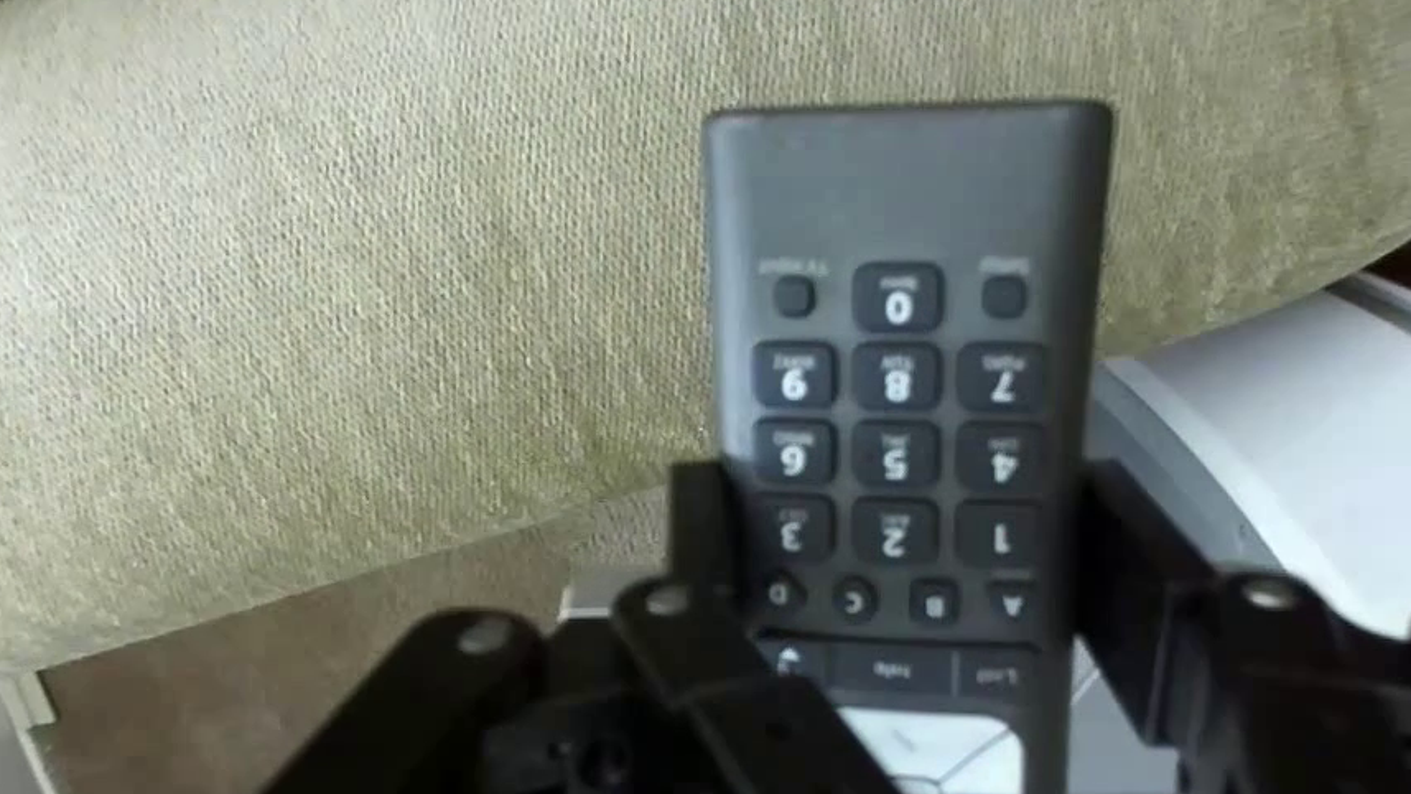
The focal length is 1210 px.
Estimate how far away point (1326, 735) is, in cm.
9.6
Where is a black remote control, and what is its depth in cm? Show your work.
Pixel: (904, 214)
Edge pixels: (908, 107), (908, 710)
Span in the image = 710 - 107 = 603 px
Actual span ≈ 7.8 cm
Distance = focal length × actual span / span in the image = 1210 × 7.8 / 603 = 15.7 cm
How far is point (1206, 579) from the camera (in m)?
0.13
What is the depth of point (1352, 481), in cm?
41.7
